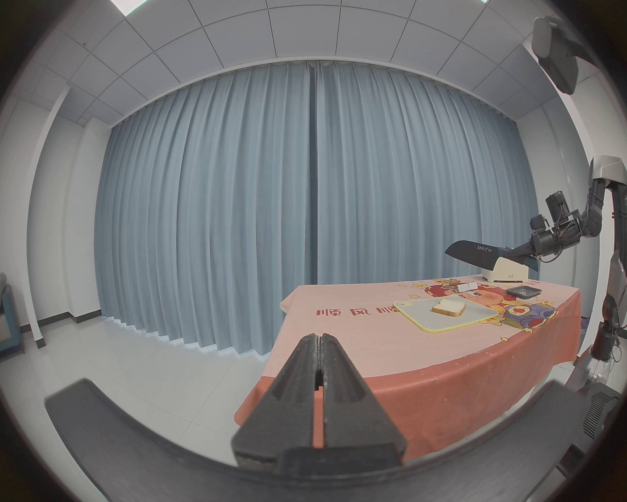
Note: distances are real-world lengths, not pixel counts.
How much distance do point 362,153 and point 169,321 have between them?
226.2 cm

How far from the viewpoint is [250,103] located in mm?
1178

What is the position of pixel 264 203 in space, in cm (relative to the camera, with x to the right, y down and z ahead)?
(-35.7, -34.6, 121.4)

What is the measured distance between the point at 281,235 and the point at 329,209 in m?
0.384

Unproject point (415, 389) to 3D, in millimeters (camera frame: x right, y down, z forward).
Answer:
(134, 182, 161)

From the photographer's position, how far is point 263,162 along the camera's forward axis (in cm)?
120.3

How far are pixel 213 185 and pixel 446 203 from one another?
194.8 cm

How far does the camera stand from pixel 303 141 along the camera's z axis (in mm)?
1183

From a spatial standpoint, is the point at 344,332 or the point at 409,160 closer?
the point at 344,332

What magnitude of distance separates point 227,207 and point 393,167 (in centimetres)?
133.6

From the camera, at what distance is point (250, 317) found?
1.267m

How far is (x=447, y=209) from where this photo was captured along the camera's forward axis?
1.200m

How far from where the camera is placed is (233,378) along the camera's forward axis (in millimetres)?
950

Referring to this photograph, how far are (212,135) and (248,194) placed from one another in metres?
0.709

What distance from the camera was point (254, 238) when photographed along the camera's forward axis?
1.218 meters

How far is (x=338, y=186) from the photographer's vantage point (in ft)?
3.988

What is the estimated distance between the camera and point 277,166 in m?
1.185

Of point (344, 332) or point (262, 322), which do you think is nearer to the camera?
point (344, 332)

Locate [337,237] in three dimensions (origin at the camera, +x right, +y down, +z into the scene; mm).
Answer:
(177, -90, 1220)

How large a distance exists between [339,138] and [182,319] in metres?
2.044

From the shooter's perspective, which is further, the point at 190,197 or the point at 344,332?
the point at 190,197
